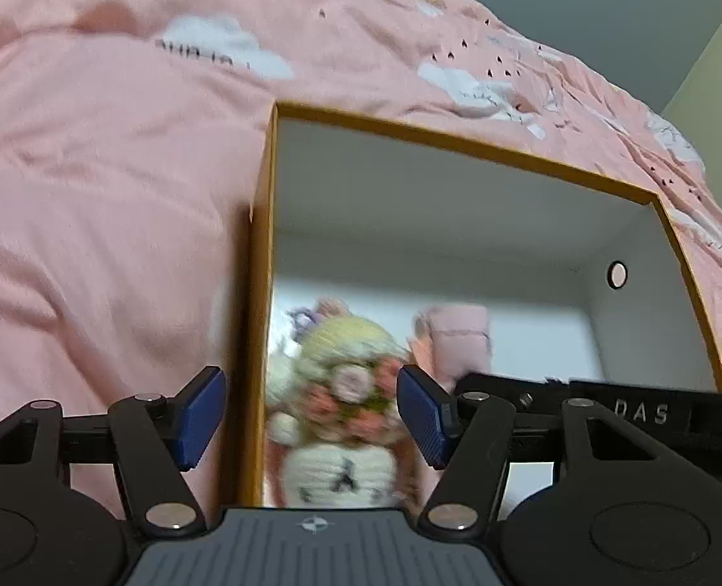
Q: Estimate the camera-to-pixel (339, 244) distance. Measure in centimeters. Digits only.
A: 34.6
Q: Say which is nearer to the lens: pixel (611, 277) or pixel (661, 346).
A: pixel (661, 346)
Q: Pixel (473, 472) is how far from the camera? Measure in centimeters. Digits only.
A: 7.5
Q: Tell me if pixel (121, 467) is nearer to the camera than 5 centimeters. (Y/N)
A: N
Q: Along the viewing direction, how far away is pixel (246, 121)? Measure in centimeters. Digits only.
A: 36.0
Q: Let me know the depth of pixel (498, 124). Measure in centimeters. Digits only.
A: 54.1
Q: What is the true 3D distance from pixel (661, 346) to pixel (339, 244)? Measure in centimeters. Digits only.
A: 25.9
